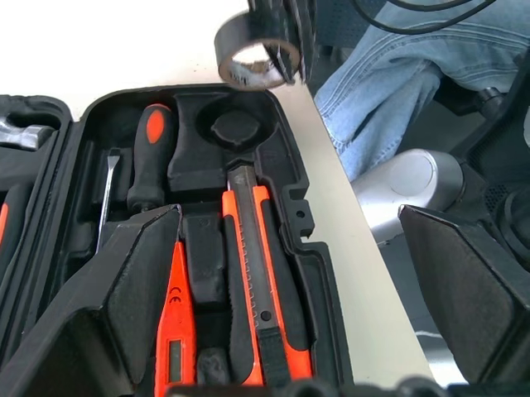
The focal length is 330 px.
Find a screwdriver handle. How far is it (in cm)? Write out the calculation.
Location: (155, 140)
Edge pixels: (133, 156), (169, 161)
Size in pixels = √((169 − 133)² + (161 − 156)²) = 36 px
Actual size ≈ 2.3 cm
Distance = focal length × actual size ÷ size in pixels = 330 × 2.3 ÷ 36 = 21.1 cm
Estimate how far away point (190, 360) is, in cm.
14.3
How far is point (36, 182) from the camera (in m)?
0.188
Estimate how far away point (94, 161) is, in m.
0.211
